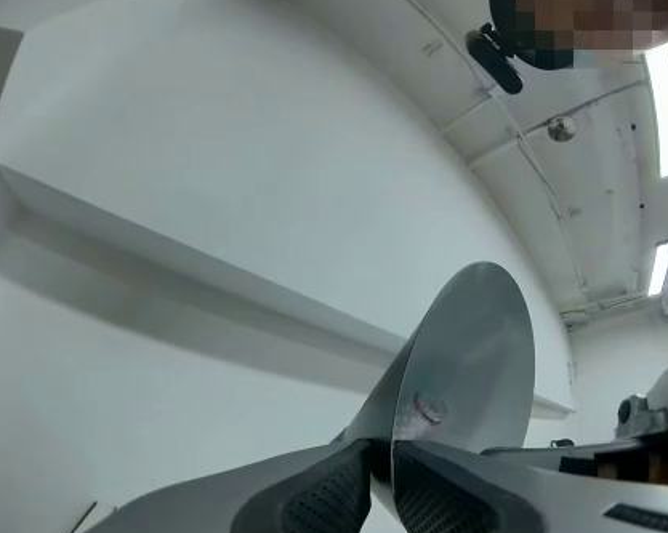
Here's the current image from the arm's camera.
Q: Looking at this photo, is point (178,468) farther from the camera than point (559,343)? True or false?
A: False
Q: Q: distance between point (366,156) and point (377,172), in inches? Round it.
A: 3
Q: Okay, point (377,172) versus point (353,284): which one's closer to the camera?
A: point (353,284)
Q: Based on this photo, what's the distance between point (595,431) and point (559,343), in inches? Round it.
A: 78
Q: what depth is point (595,431) at
(Unit: inches) Round it.
A: 72
Q: How far back from the lens is point (170,352), in inches? Round it.
A: 18
Q: Where along the depth axis is point (366,156), counting from the camera, in inches? Round it.
A: 35
Q: Distance between point (170,352) and point (178,468) please
(Unit: inches) Round it.
A: 9
